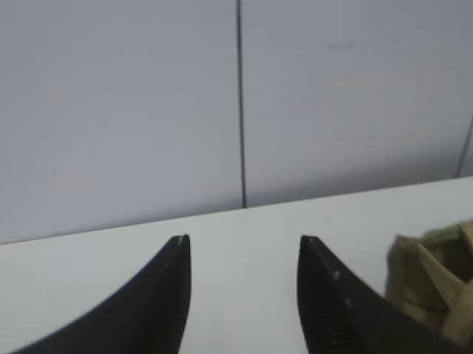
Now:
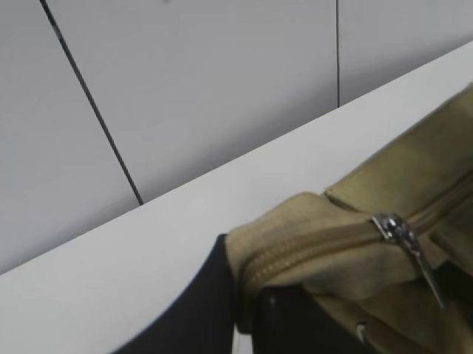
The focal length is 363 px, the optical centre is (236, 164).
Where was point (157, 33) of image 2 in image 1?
[317, 65]
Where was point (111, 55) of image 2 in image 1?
[275, 74]
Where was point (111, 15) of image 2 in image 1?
[288, 43]
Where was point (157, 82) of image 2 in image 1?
[302, 106]
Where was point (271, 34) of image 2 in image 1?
[418, 90]
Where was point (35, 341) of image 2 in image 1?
hidden
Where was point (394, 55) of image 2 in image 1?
out of view
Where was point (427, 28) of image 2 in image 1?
out of view
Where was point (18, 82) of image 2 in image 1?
[202, 77]
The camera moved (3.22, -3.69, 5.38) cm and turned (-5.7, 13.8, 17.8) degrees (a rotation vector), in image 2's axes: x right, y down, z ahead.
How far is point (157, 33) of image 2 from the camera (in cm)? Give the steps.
In image 1: (317, 65)
Lens distortion: small
Corrected for the turn = (317, 65) rotated by (5.7, -13.8, -17.8) degrees = (191, 20)
Disparity in x = 191 - 157 = 34 px
Pixels from centre = 191 - 236 = -45 px
Depth = (focal length * move right - pixels from centre * move ahead) / disparity = (363 * 3.22 - (-45) * 5.38) / 34 = (1168.86 - (-242.1)) / 34 = 1410.96 / 34 = 41.5 cm
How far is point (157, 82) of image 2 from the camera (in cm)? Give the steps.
In image 1: (302, 106)
Lens distortion: small
Corrected for the turn = (302, 106) rotated by (5.7, -13.8, -17.8) degrees = (189, 65)
Disparity in x = 189 - 157 = 32 px
Pixels from centre = 189 - 236 = -47 px
Depth = (focal length * move right - pixels from centre * move ahead) / disparity = (363 * 3.22 - (-47) * 5.38) / 32 = (1168.86 - (-252.86)) / 32 = 1421.72 / 32 = 44.4 cm
